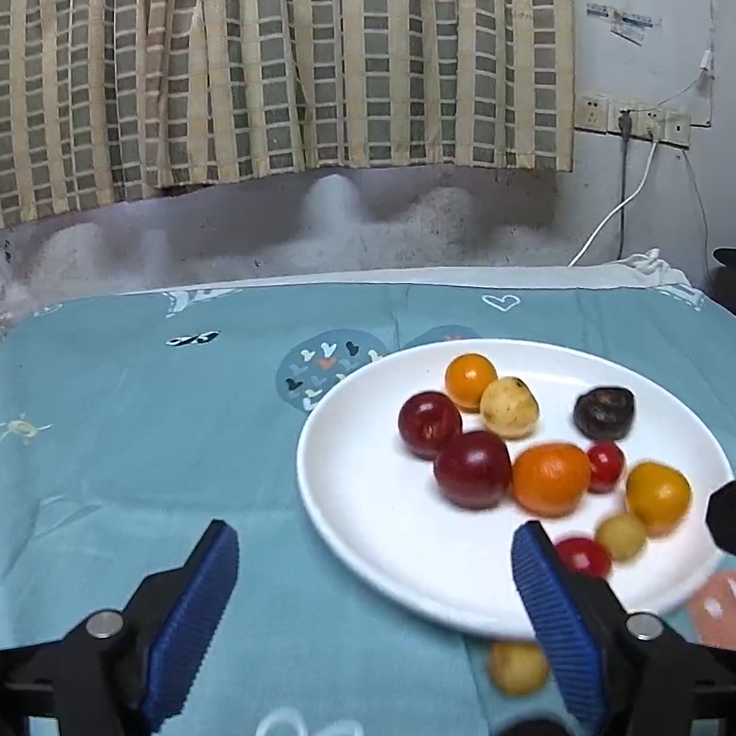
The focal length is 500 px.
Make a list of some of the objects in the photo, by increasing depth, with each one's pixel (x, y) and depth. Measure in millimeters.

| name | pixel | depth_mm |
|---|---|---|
| yellow potato | [517, 669] | 170 |
| small red tomato | [584, 555] | 198 |
| orange fruit | [657, 493] | 223 |
| orange fruit | [551, 480] | 241 |
| dark red fruit | [473, 469] | 252 |
| small red tomato | [606, 459] | 258 |
| white plate | [380, 507] | 268 |
| dark red fruit | [427, 420] | 288 |
| yellow potato | [508, 408] | 303 |
| black round mushroom | [601, 413] | 304 |
| orange fruit | [467, 376] | 333 |

